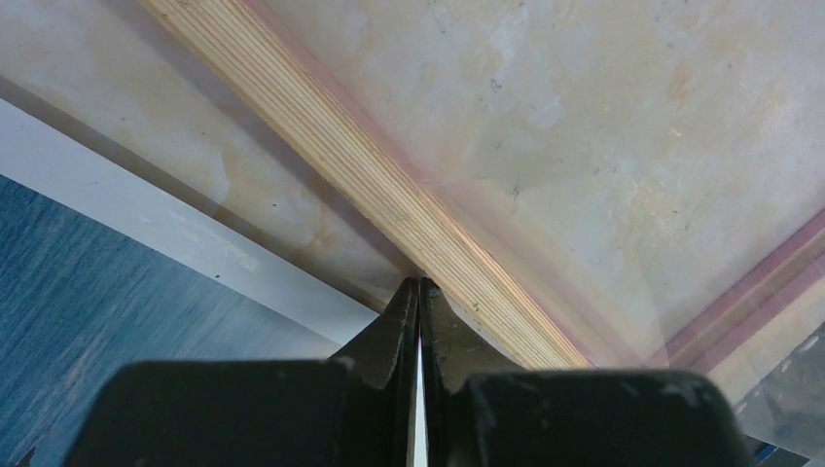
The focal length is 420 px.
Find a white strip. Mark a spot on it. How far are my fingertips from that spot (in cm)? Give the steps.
Where the fingertips would meet: at (419, 288), depth ≈ 14.9 cm
White strip: at (47, 162), depth ≈ 10.4 cm
Ahead = object depth - fingertip depth = 10.4 - 14.9 = -4.5 cm
Right of the fingertips ≈ -9.3 cm
Down from the fingertips ≈ -3.7 cm
Straight-line distance = √(ahead² + right² + down²) = √((-4.5)² + (-9.3)² + (-3.7)²) = 11.0 cm
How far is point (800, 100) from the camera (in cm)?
17.3
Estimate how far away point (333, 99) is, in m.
0.11
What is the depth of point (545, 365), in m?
0.18
